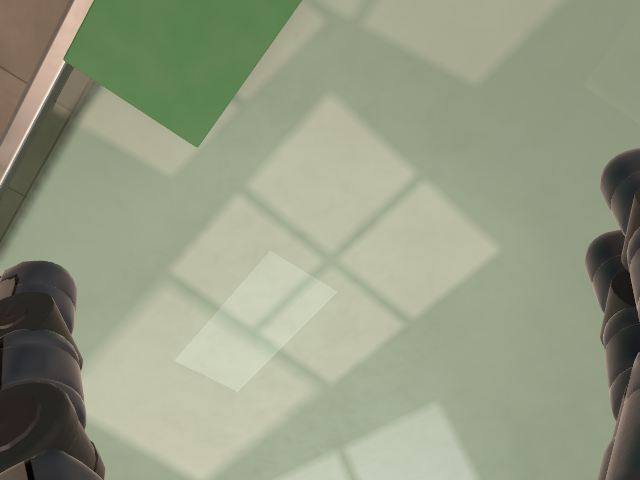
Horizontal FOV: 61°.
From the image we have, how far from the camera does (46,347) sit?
3.66 inches

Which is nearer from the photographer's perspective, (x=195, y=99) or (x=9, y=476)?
(x=9, y=476)

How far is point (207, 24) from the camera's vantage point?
1.556 ft

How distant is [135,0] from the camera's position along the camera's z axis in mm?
462

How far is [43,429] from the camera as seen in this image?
0.07m

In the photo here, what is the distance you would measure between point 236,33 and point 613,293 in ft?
1.45

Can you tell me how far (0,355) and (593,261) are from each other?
0.12 m

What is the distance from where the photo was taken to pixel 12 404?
0.08 meters

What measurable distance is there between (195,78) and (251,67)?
5.3 centimetres

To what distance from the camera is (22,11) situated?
123.1cm

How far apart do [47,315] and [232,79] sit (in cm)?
43.4

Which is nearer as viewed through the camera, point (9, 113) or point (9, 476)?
point (9, 476)

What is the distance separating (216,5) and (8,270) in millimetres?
408

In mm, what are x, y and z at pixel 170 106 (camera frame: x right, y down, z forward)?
(-141, -126, 512)

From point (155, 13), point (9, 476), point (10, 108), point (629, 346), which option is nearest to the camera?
point (9, 476)

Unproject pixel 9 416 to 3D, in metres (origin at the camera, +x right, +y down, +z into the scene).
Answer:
(-0.044, 0.025, 0.077)

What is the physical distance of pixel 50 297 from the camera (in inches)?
4.07

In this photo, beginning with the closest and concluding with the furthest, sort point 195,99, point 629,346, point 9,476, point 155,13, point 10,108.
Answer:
point 9,476, point 629,346, point 155,13, point 195,99, point 10,108

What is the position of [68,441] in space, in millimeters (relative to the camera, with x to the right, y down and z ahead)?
(-36, 29, 77)

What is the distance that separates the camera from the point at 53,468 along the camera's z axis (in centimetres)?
7.0

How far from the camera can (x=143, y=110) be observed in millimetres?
514

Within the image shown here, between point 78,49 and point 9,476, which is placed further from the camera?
point 78,49

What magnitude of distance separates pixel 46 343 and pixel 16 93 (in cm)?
146.6
